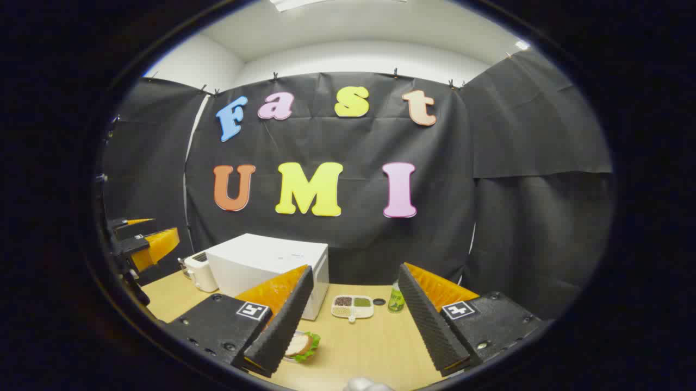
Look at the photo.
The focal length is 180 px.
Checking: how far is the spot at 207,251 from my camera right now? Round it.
Maybe 46 centimetres.

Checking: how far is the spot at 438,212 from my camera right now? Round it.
Maybe 82 centimetres.

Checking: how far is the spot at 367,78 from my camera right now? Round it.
Maybe 80 centimetres.

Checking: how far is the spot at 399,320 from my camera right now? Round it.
Maybe 47 centimetres.

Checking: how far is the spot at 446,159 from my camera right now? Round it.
Maybe 80 centimetres.

